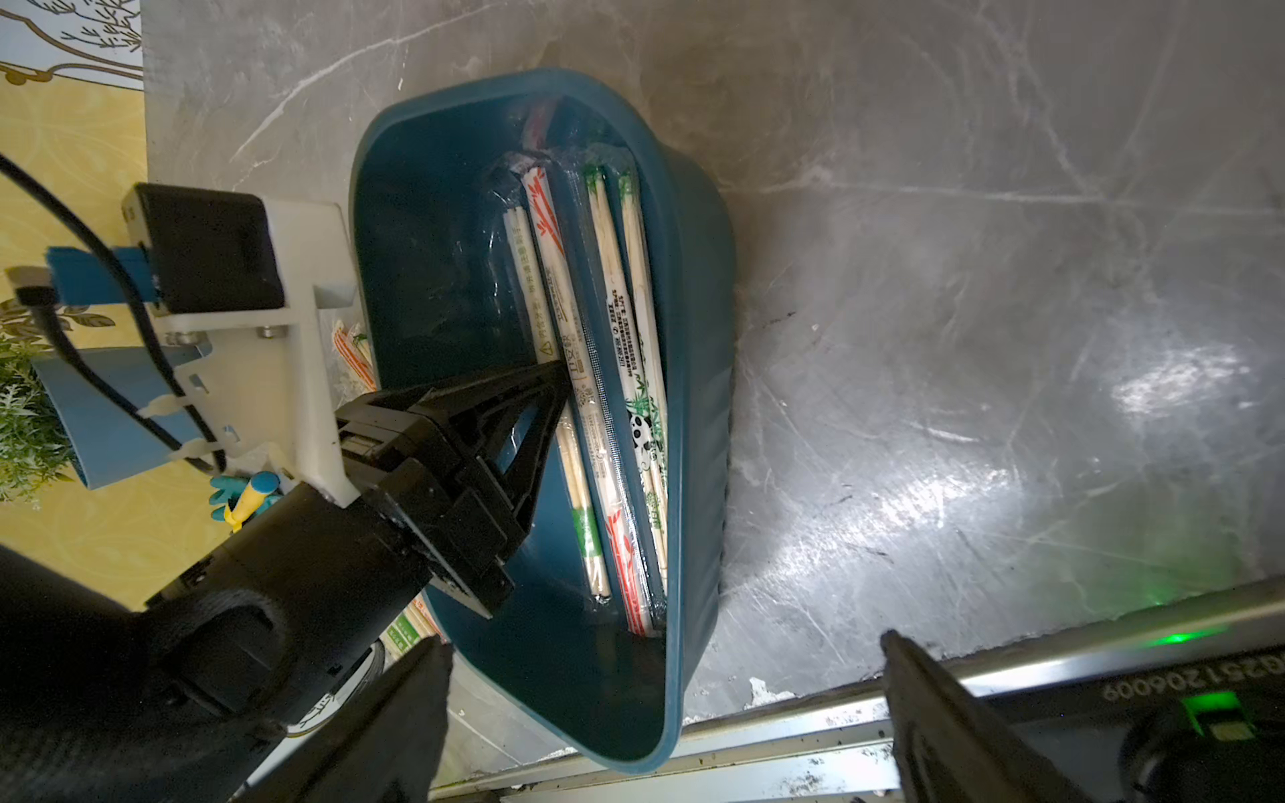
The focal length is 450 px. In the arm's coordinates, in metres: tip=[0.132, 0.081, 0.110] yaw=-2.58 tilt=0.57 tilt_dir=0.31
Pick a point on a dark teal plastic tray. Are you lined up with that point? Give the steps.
Dark teal plastic tray: pixel (600, 681)
Spot straight below the gripper: (795, 459)
Error right in the picture ~ -0.074 m
Error up in the picture ~ -0.119 m
Picture right, in the arm's axes = (cos(yaw), sin(yaw)) = (cos(-2.58), sin(-2.58)) = (-0.846, -0.533)
Picture up, in the arm's axes = (-sin(yaw), cos(yaw)) = (0.533, -0.846)
Move = error right * picture right + error up * picture up = -0.074 * (-0.846, -0.533) + (-0.119) * (0.533, -0.846) = (-0.001, 0.140) m
Goal = tip + move = (0.132, 0.081) + (-0.001, 0.140) = (0.131, 0.221) m
Length of the move = sqrt((-0.001)**2 + 0.140**2) = 0.140 m
Lined up (within 0.02 m)? 0.140 >= 0.02, so no
